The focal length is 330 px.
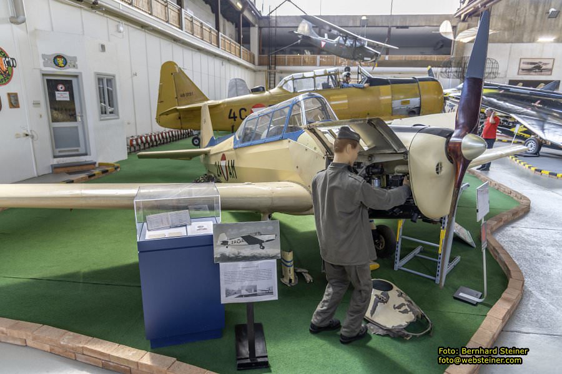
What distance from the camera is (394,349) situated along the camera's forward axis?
2.84 meters

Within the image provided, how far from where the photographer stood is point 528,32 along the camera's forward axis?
24.2 meters

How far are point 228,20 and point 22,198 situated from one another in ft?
107

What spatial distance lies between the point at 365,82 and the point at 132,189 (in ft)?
27.8

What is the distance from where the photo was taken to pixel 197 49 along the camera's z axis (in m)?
19.0

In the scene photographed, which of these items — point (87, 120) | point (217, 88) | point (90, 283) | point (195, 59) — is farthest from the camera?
point (217, 88)

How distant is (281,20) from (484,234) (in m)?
33.8

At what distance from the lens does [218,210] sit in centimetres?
306

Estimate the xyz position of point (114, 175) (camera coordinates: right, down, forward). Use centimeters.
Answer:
(-458, -31, 902)

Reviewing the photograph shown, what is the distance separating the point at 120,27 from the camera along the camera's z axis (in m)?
11.9

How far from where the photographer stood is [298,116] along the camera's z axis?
4.70m

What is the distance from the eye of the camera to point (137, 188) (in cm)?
389

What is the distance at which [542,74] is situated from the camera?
24406mm

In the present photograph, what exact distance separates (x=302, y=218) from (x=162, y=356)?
4.02m

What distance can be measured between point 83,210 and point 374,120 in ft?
19.2

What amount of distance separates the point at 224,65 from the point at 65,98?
16.3 metres

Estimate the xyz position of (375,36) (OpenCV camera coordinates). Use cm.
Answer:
(1013, -1611, 3512)

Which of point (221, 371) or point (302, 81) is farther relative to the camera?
point (302, 81)

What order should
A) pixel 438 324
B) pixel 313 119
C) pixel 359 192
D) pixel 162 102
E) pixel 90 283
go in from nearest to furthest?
pixel 359 192
pixel 438 324
pixel 90 283
pixel 313 119
pixel 162 102

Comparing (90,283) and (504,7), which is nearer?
(90,283)

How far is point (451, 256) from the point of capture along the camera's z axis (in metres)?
4.70

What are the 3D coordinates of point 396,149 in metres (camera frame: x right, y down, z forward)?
(1.14, -0.37, 3.25)

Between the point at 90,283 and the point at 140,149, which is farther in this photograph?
the point at 140,149
